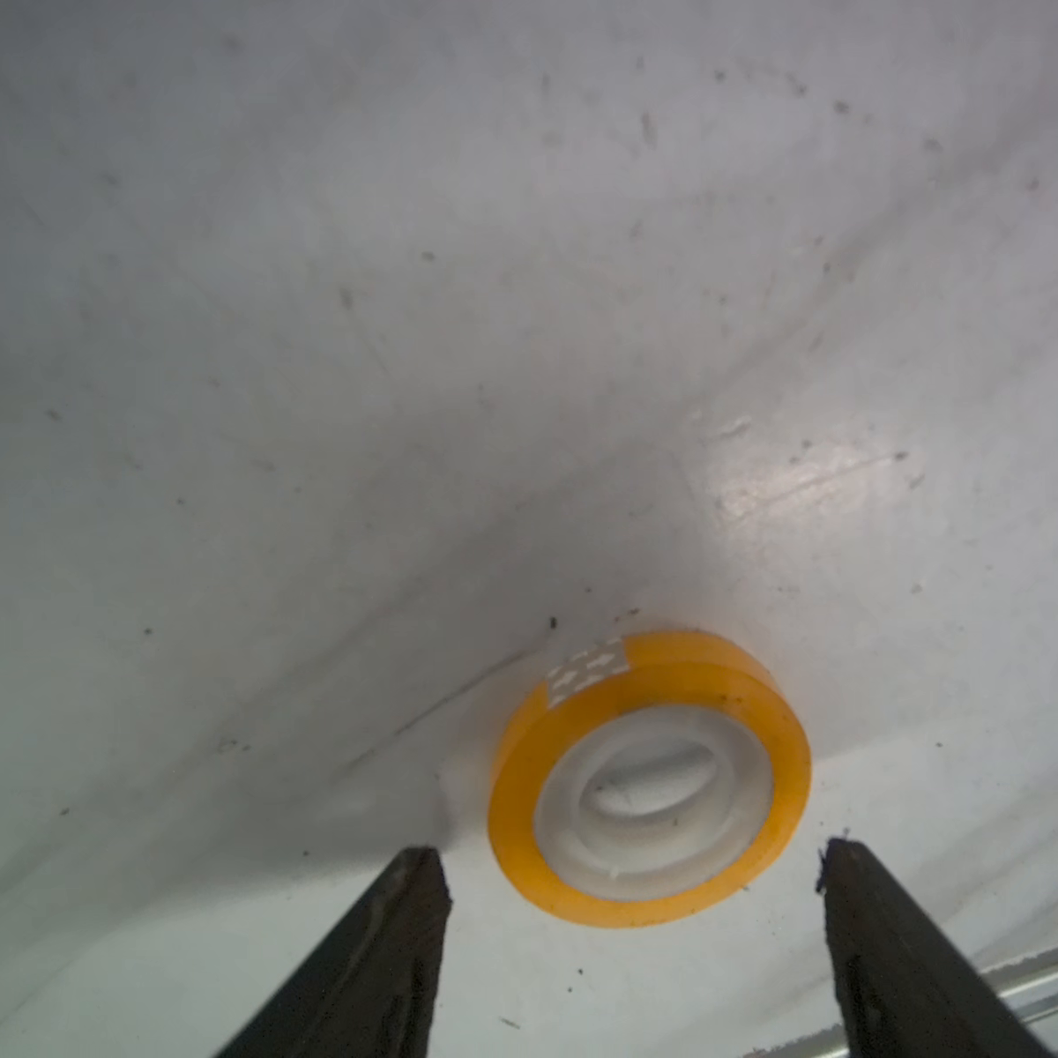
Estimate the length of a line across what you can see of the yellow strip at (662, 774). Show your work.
Actual size ≈ 5.2 cm
Edge pixels: (499, 861), (788, 708)
Apparent size = √((788 - 499)² + (861 - 708)²) = 327 px
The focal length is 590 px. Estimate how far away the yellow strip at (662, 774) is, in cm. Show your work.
Depth = focal length × actual size / apparent size = 590 × 5.2 / 327 = 9.4 cm
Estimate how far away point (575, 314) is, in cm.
7.1
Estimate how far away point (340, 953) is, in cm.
6.9
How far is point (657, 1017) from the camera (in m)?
0.135
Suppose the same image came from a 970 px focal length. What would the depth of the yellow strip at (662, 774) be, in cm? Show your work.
Depth = focal length × actual size / apparent size = 970 × 5.2 / 327 = 15.4 cm
